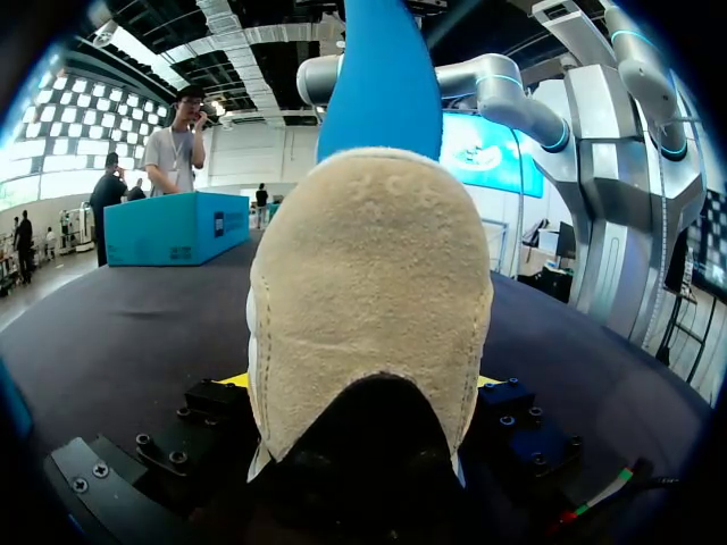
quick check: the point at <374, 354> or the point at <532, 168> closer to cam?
The point at <374, 354>
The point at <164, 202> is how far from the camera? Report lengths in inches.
12.7 inches
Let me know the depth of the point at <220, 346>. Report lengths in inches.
6.5 inches
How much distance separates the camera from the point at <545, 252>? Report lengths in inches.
84.6 inches
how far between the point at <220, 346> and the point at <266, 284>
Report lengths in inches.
5.9 inches
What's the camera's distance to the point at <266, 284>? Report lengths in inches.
2.3 inches
